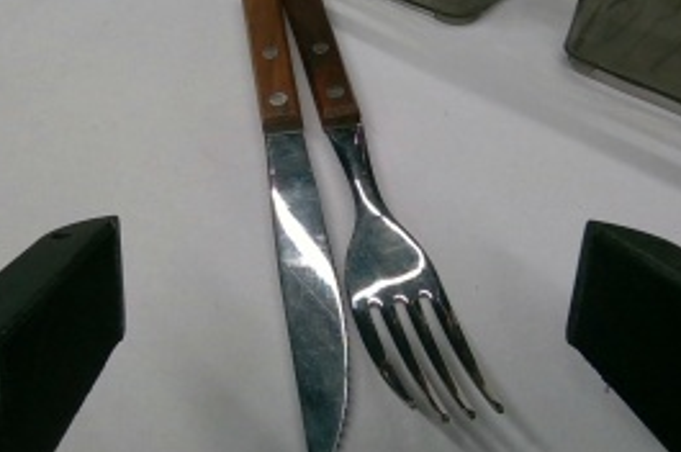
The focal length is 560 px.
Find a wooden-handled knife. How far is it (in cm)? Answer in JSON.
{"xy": [304, 268], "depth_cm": 14.9}
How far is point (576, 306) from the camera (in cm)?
9.5
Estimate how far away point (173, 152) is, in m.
0.19
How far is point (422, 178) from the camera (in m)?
0.17
